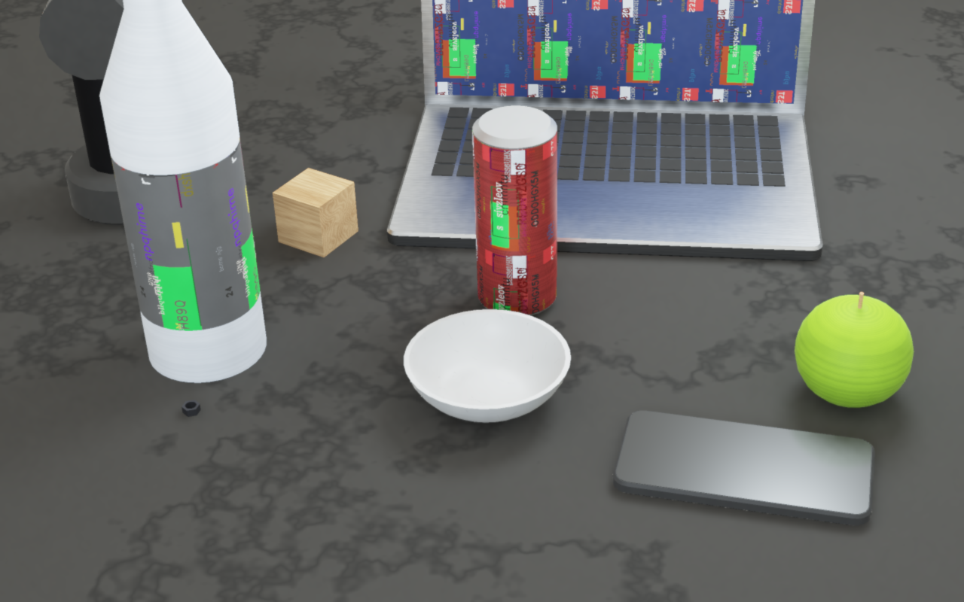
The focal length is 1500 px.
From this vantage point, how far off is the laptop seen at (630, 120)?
Estimated at 119.0 cm.
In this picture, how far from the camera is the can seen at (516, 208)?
93.9 cm from the camera.
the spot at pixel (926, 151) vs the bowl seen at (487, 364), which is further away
The spot at pixel (926, 151) is further.
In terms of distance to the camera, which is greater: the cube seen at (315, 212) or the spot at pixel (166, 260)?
The cube seen at (315, 212), it's more distant.
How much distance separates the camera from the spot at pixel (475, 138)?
Its depth is about 92.9 cm.
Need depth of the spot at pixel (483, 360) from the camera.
I'd say 94.5 cm.
